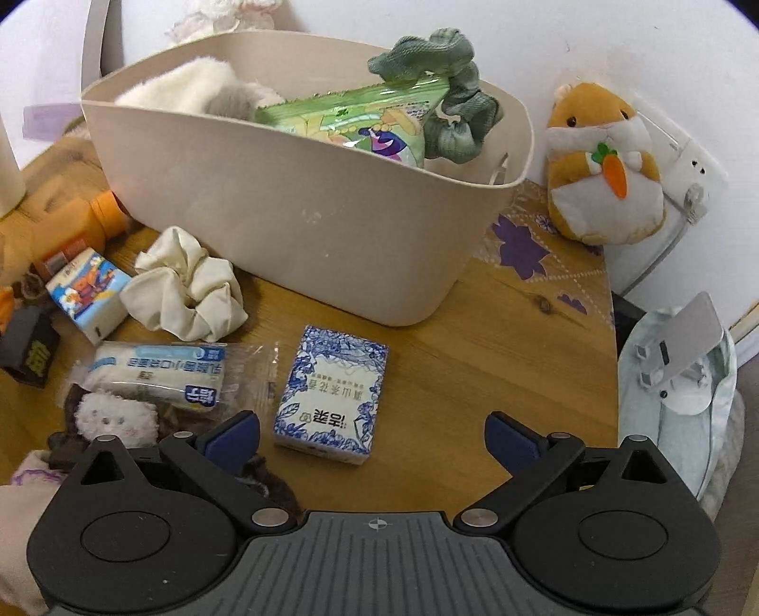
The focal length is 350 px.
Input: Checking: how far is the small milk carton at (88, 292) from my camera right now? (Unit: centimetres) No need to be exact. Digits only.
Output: 16
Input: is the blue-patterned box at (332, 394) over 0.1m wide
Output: No.
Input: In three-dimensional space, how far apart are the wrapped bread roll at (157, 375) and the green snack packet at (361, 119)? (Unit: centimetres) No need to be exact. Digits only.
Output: 17
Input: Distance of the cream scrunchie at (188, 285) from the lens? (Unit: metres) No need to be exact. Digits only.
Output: 0.18
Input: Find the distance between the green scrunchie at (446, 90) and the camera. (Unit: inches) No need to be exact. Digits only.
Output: 6
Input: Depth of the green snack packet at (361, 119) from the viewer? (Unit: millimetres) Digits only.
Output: 168
